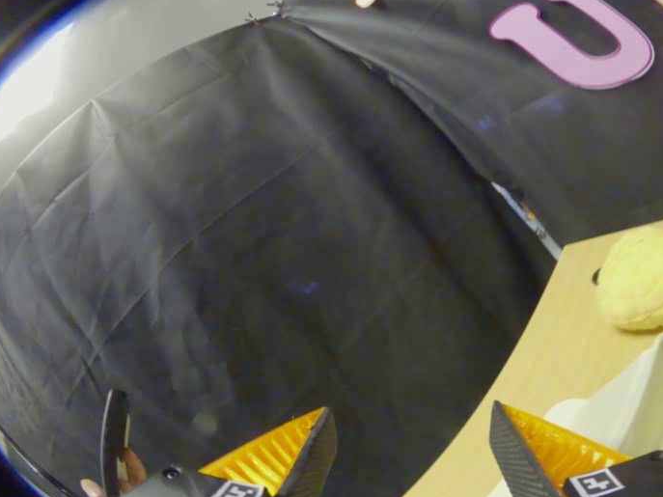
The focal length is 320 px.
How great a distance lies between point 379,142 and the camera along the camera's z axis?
0.758m

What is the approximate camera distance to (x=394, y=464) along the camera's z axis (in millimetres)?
543

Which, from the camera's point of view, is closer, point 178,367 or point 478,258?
point 178,367

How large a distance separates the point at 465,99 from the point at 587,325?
682 mm

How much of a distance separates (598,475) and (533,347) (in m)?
0.566

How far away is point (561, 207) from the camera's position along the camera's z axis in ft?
2.197

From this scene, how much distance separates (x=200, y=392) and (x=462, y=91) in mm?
993

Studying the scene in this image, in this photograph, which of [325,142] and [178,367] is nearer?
[178,367]

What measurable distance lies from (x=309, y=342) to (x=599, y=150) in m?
0.799

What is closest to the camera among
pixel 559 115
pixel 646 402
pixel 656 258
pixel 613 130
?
pixel 646 402

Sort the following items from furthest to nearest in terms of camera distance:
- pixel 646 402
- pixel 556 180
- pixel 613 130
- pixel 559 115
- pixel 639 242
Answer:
pixel 556 180
pixel 559 115
pixel 613 130
pixel 639 242
pixel 646 402

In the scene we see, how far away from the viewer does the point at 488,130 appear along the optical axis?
0.703 m

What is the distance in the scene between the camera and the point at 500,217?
762 millimetres

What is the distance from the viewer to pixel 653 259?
0.838 ft

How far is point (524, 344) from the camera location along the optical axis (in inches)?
20.52

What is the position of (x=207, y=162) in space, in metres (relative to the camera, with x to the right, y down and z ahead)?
(-0.298, -0.230, 0.675)

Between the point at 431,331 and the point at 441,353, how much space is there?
2.51 inches

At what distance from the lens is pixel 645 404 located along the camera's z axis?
0.364 ft

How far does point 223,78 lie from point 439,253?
2.709ft

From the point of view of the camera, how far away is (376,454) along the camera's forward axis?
1.798ft

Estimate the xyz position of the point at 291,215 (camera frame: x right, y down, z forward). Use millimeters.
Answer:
(-86, -80, 672)

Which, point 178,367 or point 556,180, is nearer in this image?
point 178,367

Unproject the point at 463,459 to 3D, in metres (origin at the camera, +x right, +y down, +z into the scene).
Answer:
(0.209, 0.426, 0.401)
